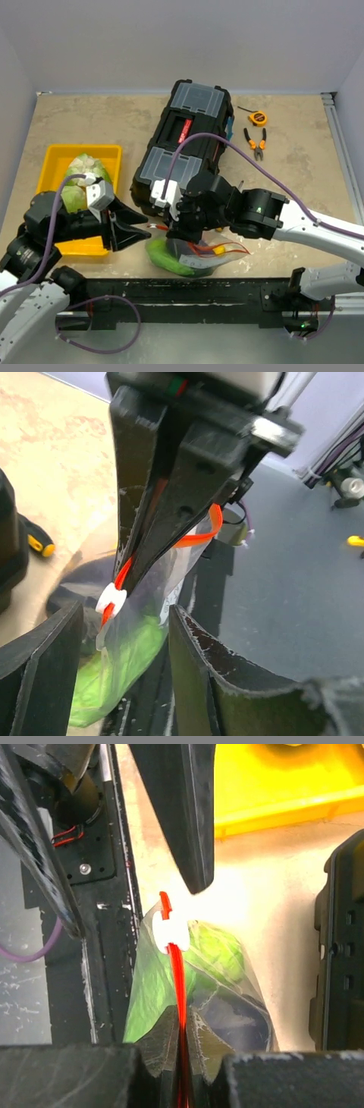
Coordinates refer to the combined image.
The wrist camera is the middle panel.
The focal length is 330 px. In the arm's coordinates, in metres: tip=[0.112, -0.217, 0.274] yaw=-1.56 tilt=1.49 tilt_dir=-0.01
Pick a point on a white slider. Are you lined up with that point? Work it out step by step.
White slider: pixel (111, 598)
Where the gripper would land if lowered vertically: (64, 719)
Gap right in the picture ≈ 0.000 m
Gap up in the picture ≈ 0.023 m
Picture right, in the arm's axes = (cos(yaw), sin(yaw)) = (cos(-1.56), sin(-1.56)) = (0.011, -1.000)
Picture up, in the arm's axes = (-sin(yaw), cos(yaw)) = (1.000, 0.011)
Move = gap right × picture right + gap up × picture up = 0.000 × (0.011, -1.000) + 0.023 × (1.000, 0.011) = (0.023, 0.000) m
Target = tip + move = (0.112, -0.217) + (0.023, 0.000) = (0.135, -0.217) m
Distance to move = √(0.023² + 0.000²) = 0.023 m
Lined up (within 0.02 m)? 0.023 ≥ 0.02, so no
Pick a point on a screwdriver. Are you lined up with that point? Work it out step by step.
Screwdriver: pixel (38, 540)
Where the gripper would land if lowered vertically: (64, 719)
Gap right in the picture ≈ -0.066 m
Gap up in the picture ≈ 0.209 m
Picture right, in the arm's axes = (cos(yaw), sin(yaw)) = (cos(-1.56), sin(-1.56)) = (0.011, -1.000)
Picture up, in the arm's axes = (-sin(yaw), cos(yaw)) = (1.000, 0.011)
Move = gap right × picture right + gap up × picture up = -0.066 × (0.011, -1.000) + 0.209 × (1.000, 0.011) = (0.208, 0.068) m
Target = tip + move = (0.112, -0.217) + (0.208, 0.068) = (0.320, -0.149) m
Distance to move = √(0.208² + 0.068²) = 0.219 m
Lined up (within 0.02 m)? 0.219 ≥ 0.02, so no
